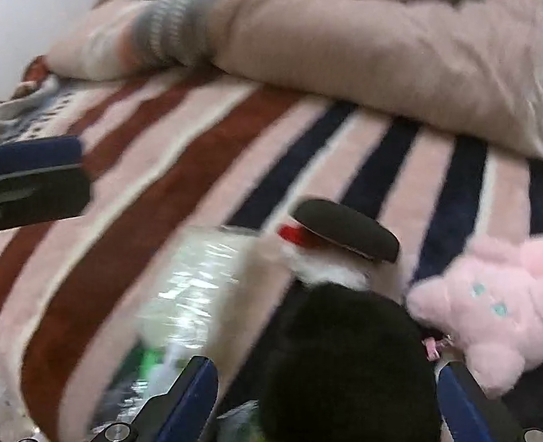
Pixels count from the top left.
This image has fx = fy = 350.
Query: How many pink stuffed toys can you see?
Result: Just one.
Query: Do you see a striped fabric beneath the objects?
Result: Yes, the objects are lying on a striped fabric.
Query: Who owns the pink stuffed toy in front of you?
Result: I can't tell from the photo.
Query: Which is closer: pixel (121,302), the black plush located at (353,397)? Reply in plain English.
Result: Looks like the black plush located at (353,397).
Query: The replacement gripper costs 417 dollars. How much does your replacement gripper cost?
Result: The replacement gripper costs 417 dollars.
